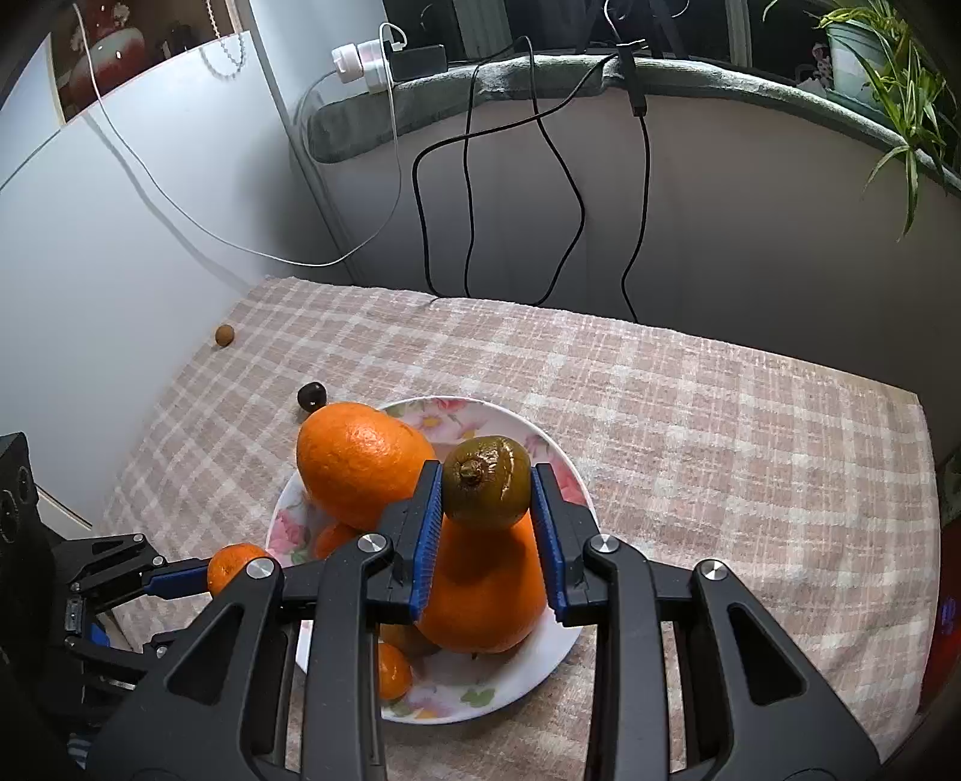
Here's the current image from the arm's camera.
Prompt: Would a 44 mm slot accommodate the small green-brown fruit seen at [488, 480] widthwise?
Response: yes

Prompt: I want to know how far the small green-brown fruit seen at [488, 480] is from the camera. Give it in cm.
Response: 11 cm

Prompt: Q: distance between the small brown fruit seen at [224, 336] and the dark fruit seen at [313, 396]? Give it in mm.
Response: 227 mm

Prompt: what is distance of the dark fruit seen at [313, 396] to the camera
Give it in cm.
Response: 27 cm

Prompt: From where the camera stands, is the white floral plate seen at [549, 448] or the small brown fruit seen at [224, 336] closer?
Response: the white floral plate

